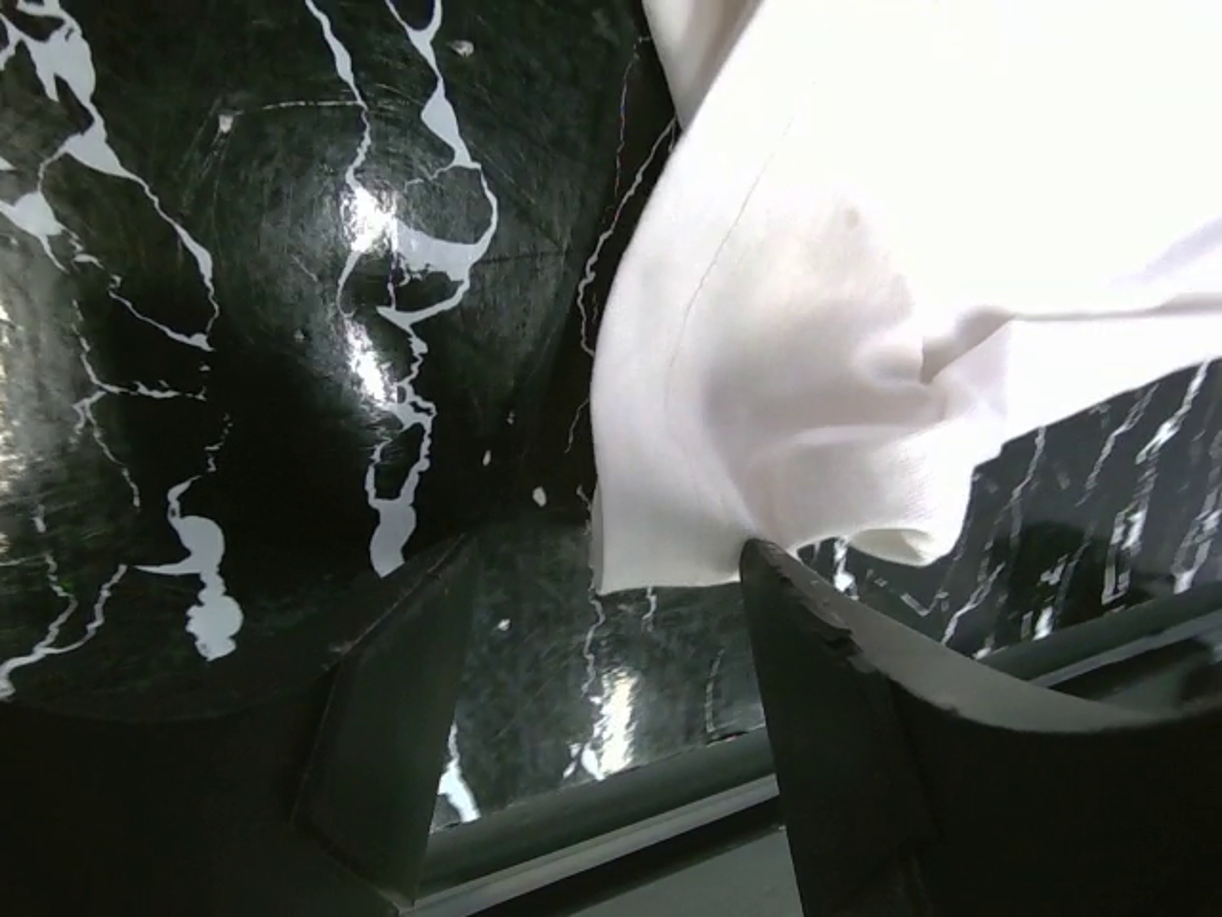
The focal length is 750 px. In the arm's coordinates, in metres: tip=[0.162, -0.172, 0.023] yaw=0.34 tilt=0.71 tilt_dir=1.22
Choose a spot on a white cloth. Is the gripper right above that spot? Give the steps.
White cloth: pixel (930, 228)
Going straight down, the gripper lands at: (580, 541)
Gap right in the picture ≈ 0.087 m
Gap up in the picture ≈ 0.065 m
Picture right, in the arm's axes = (cos(yaw), sin(yaw)) = (cos(0.34), sin(0.34)) = (0.943, 0.333)
Picture up, in the arm's axes = (-sin(yaw), cos(yaw)) = (-0.333, 0.943)
Move = gap right × picture right + gap up × picture up = 0.087 × (0.943, 0.333) + 0.065 × (-0.333, 0.943) = (0.060, 0.090) m
Goal = tip + move = (0.162, -0.172) + (0.060, 0.090) = (0.222, -0.082) m
Length of the move = √(0.060² + 0.090²) = 0.108 m
Lined up (within 0.02 m)? 0.108 ≥ 0.02, so no
